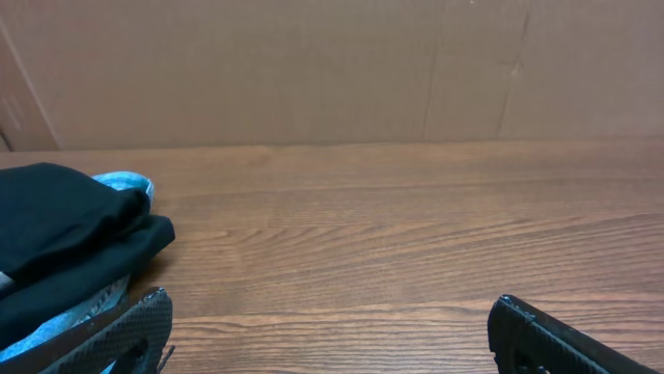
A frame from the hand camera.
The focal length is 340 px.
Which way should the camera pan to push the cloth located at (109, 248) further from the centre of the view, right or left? right
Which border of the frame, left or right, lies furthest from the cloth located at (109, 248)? right
